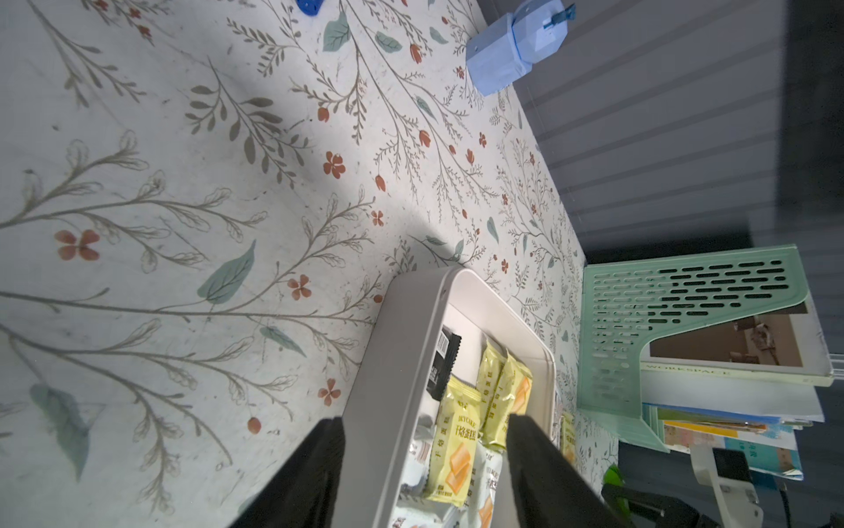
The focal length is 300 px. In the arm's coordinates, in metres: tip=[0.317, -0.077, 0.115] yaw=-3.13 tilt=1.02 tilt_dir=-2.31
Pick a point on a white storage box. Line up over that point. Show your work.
White storage box: pixel (432, 298)
Going straight down, the gripper lands at: (285, 390)
Offset right in the image ≈ 0.067 m
Offset up in the image ≈ 0.047 m
Image right, in the arm's axes = (cos(yaw), sin(yaw)) = (cos(-3.13), sin(-3.13)) = (-1.000, -0.012)
Image up, in the arm's axes = (-sin(yaw), cos(yaw)) = (0.012, -1.000)
Move = offset right · image right + offset up · image up = 0.067 · (-1.000, -0.012) + 0.047 · (0.012, -1.000) = (-0.066, -0.048) m
New position = tip + move = (0.317, -0.077) + (-0.066, -0.048) = (0.251, -0.125) m
Length of the move = √((-0.066)² + (-0.048)²) = 0.082 m
Lined up before moving (within 0.02 m)? 0.082 ≥ 0.02, so no
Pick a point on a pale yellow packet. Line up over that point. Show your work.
Pale yellow packet: pixel (511, 397)
Going straight down, the gripper lands at: (285, 390)
Offset right in the image ≈ 0.187 m
Offset up in the image ≈ -0.026 m
Image right, in the arm's axes = (cos(yaw), sin(yaw)) = (cos(-3.13), sin(-3.13)) = (-1.000, -0.012)
Image up, in the arm's axes = (-sin(yaw), cos(yaw)) = (0.012, -1.000)
Move = offset right · image right + offset up · image up = 0.187 · (-1.000, -0.012) + (-0.026) · (0.012, -1.000) = (-0.187, 0.024) m
New position = tip + move = (0.317, -0.077) + (-0.187, 0.024) = (0.130, -0.053) m
Length of the move = √((-0.187)² + 0.024²) = 0.189 m
Lined up before moving (within 0.02 m)? 0.189 ≥ 0.02, so no
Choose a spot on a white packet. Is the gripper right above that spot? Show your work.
White packet: pixel (490, 471)
Going straight down, the gripper lands at: (285, 390)
Offset right in the image ≈ 0.179 m
Offset up in the image ≈ -0.086 m
Image right, in the arm's axes = (cos(yaw), sin(yaw)) = (cos(-3.13), sin(-3.13)) = (-1.000, -0.012)
Image up, in the arm's axes = (-sin(yaw), cos(yaw)) = (0.012, -1.000)
Move = offset right · image right + offset up · image up = 0.179 · (-1.000, -0.012) + (-0.086) · (0.012, -1.000) = (-0.180, 0.084) m
New position = tip + move = (0.317, -0.077) + (-0.180, 0.084) = (0.137, 0.007) m
Length of the move = √((-0.180)² + 0.084²) = 0.199 m
Lined up (within 0.02 m)? 0.199 ≥ 0.02, so no
